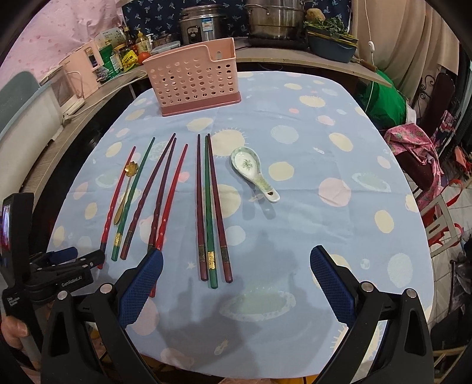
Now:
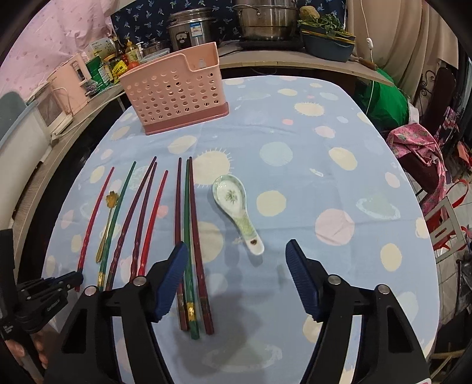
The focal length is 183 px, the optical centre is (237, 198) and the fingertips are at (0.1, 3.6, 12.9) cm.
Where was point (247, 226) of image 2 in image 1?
[264, 183]
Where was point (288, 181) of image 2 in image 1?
[296, 155]
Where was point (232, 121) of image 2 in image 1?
[244, 107]
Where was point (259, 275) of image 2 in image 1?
[274, 226]
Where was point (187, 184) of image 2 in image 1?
[207, 155]
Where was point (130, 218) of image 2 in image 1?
[151, 184]
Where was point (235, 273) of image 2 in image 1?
[252, 225]
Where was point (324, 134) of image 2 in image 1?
[325, 122]
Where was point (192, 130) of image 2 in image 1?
[208, 113]
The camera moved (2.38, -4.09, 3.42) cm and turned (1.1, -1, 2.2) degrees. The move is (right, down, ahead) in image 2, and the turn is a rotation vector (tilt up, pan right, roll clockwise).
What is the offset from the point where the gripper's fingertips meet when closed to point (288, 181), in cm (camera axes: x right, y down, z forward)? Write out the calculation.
In image 1: (296, 155)
Lens distortion: too large to triangulate
Estimated depth ≈ 22.3 cm
Right of the camera ≈ 6.5 cm
Down from the camera ≈ -2.2 cm
From the fingertips = (right, down, depth) - fingertips = (6.5, -2.2, 22.3) - (0.1, 3.6, 12.9) = (6.4, -5.8, 9.4) cm
Between the fingers? no
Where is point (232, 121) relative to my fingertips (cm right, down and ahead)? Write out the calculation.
In image 1: (244, 107)
Lens distortion: too large to triangulate
Estimated depth ≈ 31.0 cm
Right of the camera ≈ -1.0 cm
Down from the camera ≈ -13.8 cm
From the fingertips = (right, down, depth) - fingertips = (-1.0, -13.8, 31.0) - (0.1, 3.6, 12.9) = (-1.1, -17.4, 18.1) cm
Between the fingers? no
